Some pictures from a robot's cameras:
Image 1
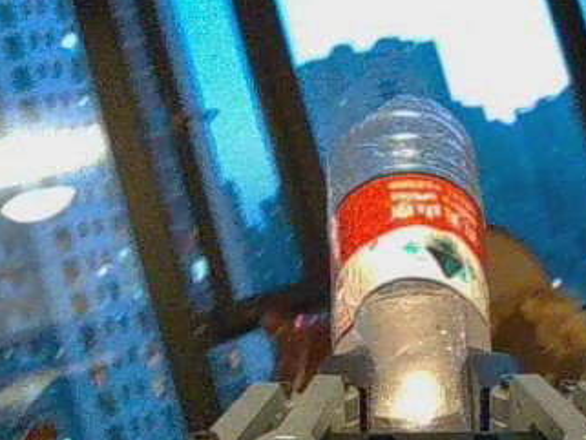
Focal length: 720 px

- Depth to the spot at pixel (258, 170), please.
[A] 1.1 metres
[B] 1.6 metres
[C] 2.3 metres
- [C]
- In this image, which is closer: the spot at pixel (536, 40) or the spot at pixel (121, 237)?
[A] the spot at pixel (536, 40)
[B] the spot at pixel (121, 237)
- [B]
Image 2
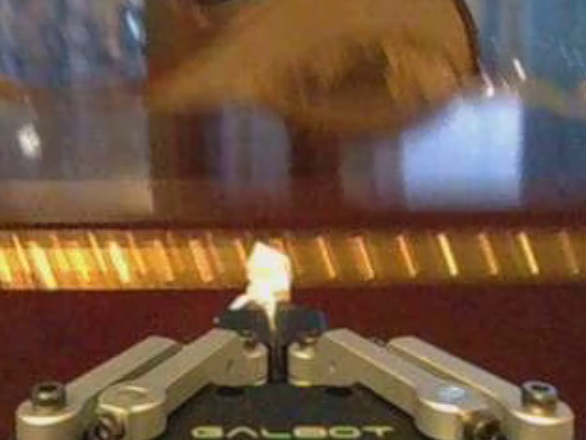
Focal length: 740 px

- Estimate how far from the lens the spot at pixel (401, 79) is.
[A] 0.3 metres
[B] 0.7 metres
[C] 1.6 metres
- [C]
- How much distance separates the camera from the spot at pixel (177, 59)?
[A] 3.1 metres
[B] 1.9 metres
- [B]
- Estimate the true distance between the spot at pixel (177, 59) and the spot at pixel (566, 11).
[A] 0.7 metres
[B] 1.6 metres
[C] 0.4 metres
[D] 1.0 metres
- [B]
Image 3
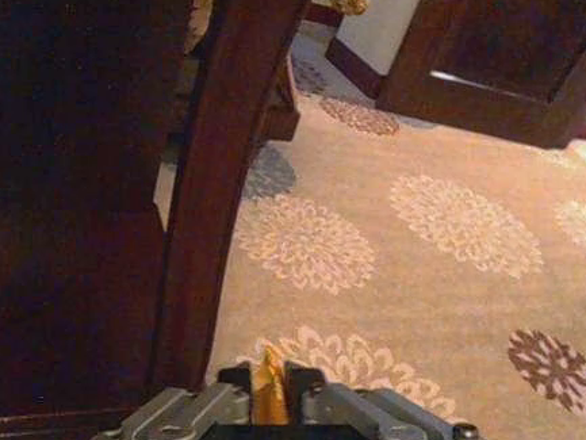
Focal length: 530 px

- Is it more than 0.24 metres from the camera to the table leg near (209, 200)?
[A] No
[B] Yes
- [B]
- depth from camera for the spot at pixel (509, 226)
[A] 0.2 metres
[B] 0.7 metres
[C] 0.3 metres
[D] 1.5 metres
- [D]
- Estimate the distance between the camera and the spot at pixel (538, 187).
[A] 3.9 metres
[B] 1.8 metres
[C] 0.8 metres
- [B]
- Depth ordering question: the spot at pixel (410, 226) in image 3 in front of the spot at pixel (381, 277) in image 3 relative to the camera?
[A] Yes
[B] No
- [B]
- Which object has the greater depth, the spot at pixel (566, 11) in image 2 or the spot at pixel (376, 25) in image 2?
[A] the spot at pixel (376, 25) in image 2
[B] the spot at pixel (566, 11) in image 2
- [B]
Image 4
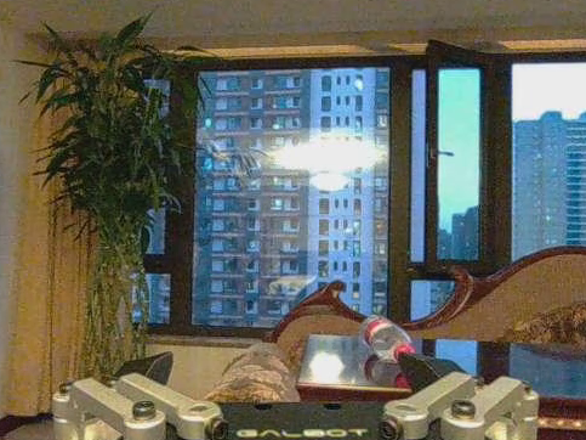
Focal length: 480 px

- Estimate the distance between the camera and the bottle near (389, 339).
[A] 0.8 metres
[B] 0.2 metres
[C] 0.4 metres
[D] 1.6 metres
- [A]
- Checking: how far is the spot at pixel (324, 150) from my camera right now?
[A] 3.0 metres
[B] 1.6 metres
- [A]
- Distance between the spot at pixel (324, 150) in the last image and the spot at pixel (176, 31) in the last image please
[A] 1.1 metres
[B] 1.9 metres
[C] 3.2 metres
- [A]
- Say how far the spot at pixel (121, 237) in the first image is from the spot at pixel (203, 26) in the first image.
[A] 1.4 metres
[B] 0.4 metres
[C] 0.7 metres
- [C]
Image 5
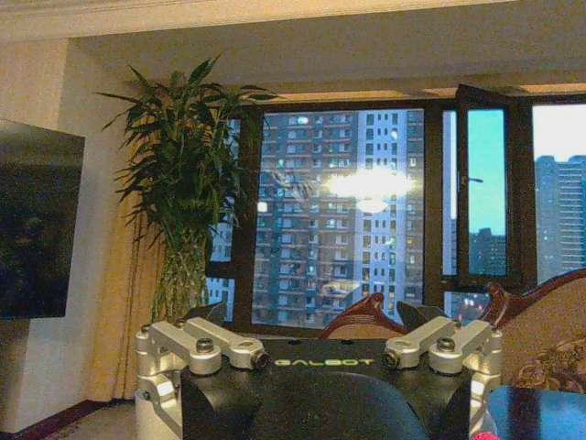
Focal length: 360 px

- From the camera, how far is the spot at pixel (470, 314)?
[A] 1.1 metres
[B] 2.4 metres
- [B]
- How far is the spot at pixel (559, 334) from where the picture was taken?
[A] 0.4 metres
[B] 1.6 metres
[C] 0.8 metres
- [B]
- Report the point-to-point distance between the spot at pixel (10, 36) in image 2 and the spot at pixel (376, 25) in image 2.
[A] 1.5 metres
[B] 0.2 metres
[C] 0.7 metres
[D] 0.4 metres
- [A]
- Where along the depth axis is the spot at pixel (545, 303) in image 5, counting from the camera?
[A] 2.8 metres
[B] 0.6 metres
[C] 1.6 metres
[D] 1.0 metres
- [C]
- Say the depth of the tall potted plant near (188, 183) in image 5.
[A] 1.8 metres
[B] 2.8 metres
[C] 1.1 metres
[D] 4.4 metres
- [A]
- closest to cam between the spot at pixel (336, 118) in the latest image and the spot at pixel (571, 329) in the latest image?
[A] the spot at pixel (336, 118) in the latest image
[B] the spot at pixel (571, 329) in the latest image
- [B]
